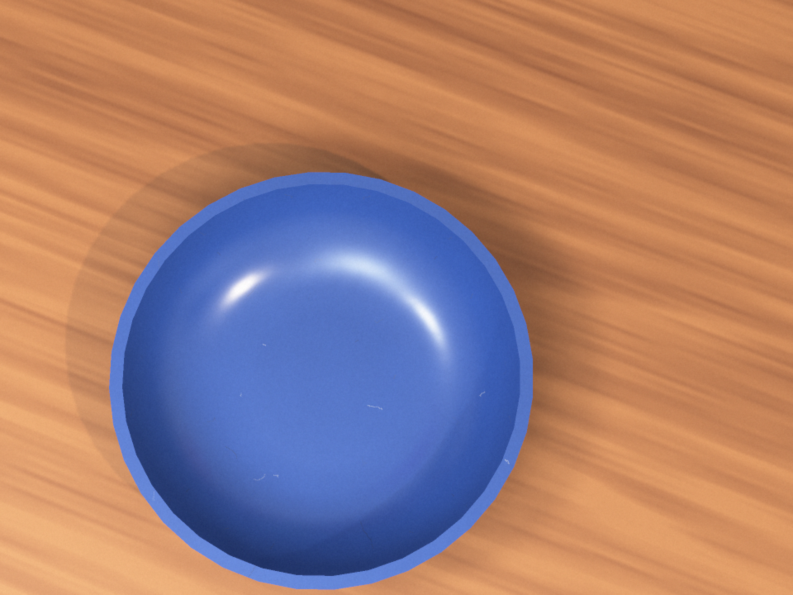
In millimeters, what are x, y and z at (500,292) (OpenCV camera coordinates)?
(24, -1, 334)

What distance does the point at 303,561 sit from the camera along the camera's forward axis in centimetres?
32.7

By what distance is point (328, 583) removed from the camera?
1.046ft

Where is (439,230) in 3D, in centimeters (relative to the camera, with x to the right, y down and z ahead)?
(1.0, -1.6, 34.1)

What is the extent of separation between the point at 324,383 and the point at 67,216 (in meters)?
0.078

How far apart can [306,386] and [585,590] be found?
82 mm

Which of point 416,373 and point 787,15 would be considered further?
point 787,15

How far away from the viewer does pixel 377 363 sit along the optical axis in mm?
350

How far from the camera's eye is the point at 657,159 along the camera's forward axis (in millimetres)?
367

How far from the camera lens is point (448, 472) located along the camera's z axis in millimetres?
339

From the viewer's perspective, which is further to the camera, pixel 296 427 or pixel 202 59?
pixel 202 59

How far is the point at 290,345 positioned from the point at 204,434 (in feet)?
0.098

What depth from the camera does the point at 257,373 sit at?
350 millimetres

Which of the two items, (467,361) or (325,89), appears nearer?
(467,361)

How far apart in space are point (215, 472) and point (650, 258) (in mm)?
120

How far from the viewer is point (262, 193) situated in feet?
1.115

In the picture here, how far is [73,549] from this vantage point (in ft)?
1.127

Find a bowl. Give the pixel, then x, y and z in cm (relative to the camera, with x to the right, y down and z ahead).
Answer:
[321, 380], at (-1.8, 2.0, 34.9)
